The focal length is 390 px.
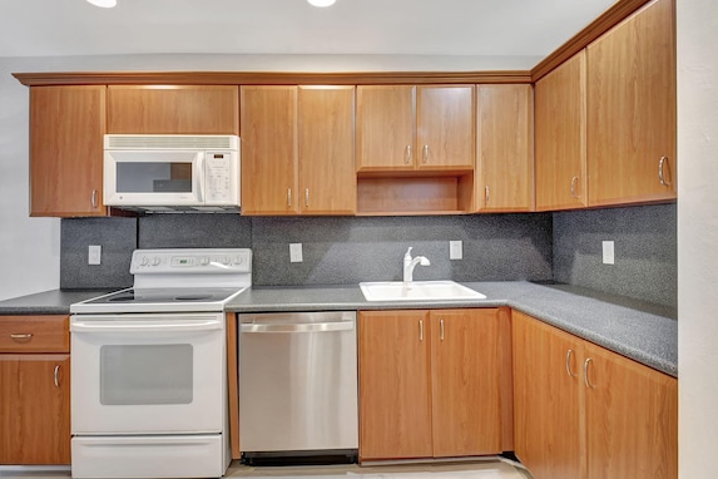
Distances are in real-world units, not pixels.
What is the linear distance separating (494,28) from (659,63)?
1199mm

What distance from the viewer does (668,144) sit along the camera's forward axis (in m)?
1.38

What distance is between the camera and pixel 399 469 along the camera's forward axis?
2.07 m

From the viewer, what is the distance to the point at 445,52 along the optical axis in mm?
2629

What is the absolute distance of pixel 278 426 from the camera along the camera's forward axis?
6.58 ft

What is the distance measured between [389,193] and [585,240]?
1200 mm

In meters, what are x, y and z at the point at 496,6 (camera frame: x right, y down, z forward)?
(0.76, -1.29, 2.17)

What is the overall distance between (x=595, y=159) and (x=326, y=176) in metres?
1.36

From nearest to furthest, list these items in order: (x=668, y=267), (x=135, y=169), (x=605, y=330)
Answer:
1. (x=605, y=330)
2. (x=668, y=267)
3. (x=135, y=169)

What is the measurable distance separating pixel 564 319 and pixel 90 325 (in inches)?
84.8

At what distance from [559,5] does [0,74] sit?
138 inches

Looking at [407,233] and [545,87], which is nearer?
[545,87]

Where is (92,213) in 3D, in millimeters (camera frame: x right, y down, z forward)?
(-1548, -150, 2201)

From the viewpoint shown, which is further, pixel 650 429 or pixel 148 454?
pixel 148 454

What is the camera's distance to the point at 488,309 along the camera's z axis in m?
2.05

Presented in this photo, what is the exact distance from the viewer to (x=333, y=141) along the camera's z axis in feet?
7.57

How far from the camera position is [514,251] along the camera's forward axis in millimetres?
2694

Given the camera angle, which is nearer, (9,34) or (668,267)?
(668,267)

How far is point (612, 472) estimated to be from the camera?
1311mm

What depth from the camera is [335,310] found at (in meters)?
2.01

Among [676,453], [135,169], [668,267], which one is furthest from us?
[135,169]

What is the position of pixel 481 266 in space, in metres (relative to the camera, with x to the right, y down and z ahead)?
(0.83, 0.18, 2.68)

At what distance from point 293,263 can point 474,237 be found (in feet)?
4.04
